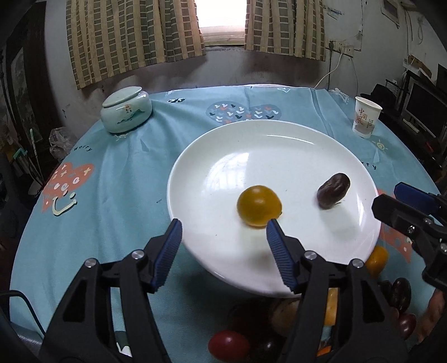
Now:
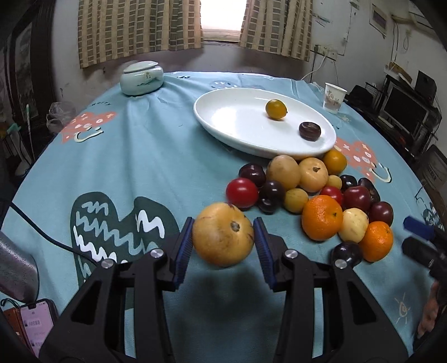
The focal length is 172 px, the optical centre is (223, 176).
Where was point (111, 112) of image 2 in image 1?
[89, 166]
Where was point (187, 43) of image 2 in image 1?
[186, 52]
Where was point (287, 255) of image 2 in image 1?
on the gripper
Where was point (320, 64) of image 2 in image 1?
[337, 63]
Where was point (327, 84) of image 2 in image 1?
[357, 99]
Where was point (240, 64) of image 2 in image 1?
[249, 70]
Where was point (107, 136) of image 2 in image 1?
[79, 212]
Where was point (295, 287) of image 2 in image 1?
on the gripper
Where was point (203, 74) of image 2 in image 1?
[202, 92]
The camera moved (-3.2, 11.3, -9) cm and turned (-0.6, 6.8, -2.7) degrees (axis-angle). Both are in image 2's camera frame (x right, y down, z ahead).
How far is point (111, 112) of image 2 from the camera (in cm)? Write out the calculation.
Match in image 1: (89, 166)
Lens distortion: too large to triangulate
Estimated depth ≈ 32.1 cm
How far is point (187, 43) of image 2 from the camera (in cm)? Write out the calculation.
Match in image 1: (186, 52)
Lens distortion: too large to triangulate
Estimated depth ≈ 74.8 cm
